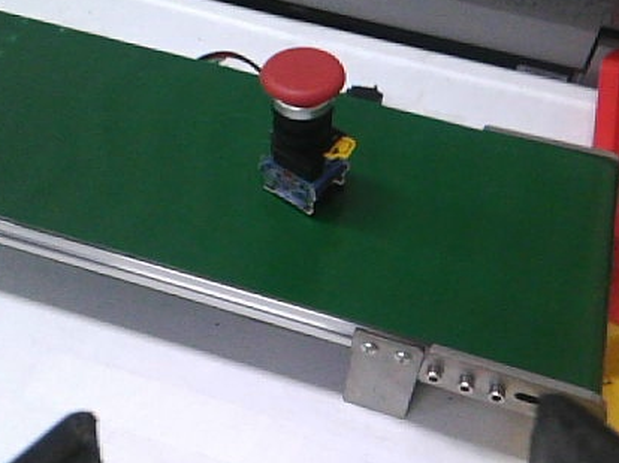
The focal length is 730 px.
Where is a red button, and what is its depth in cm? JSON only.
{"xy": [301, 75], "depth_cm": 32.8}
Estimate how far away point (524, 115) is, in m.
0.531
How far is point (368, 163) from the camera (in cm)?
39.6
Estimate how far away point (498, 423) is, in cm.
38.3
